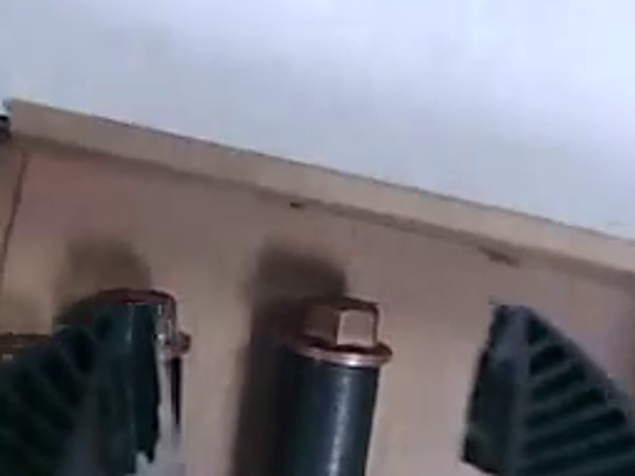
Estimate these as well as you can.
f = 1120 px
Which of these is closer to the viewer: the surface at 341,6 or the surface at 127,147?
the surface at 127,147
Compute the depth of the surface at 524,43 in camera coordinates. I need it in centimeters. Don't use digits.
twenty-three centimetres
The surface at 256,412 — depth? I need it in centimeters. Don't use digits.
twenty-two centimetres
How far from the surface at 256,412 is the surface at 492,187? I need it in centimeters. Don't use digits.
six centimetres
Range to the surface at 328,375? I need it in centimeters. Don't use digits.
twenty centimetres
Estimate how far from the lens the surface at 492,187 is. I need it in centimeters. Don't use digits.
twenty-three centimetres
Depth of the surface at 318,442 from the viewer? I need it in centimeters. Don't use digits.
twenty-one centimetres
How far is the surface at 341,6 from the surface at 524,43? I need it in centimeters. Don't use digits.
four centimetres
